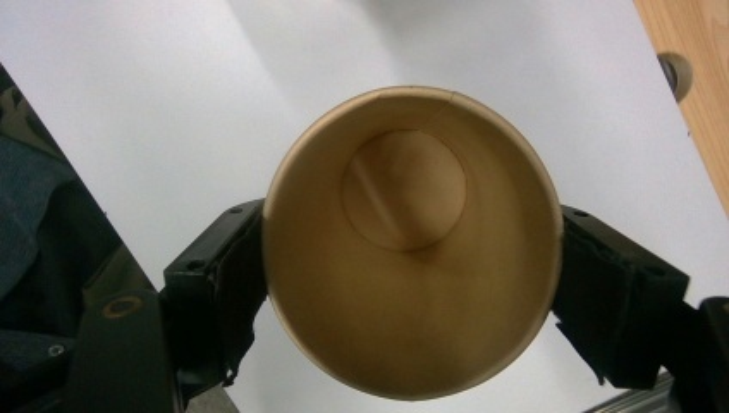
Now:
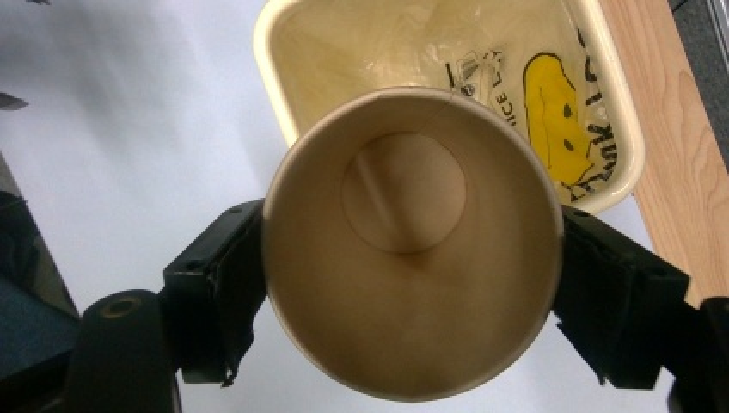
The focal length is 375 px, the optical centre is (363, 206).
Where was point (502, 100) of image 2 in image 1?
out of view
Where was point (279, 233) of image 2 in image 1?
on the gripper
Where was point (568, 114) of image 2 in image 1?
out of view
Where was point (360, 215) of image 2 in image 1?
moved
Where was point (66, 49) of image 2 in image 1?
out of view
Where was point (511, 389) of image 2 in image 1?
hidden
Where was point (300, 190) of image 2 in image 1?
on the gripper
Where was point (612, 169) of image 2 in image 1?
out of view
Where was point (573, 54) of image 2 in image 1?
out of view
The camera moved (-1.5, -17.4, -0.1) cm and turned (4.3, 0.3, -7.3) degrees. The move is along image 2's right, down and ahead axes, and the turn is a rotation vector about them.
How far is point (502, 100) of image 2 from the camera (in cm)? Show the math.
Same point in image 1: out of view, so can't triangulate
Estimated depth ~ 28.0 cm
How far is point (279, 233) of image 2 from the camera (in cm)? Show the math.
Same point in image 1: it moves with the camera, so can't triangulate
Estimated depth ~ 8.3 cm
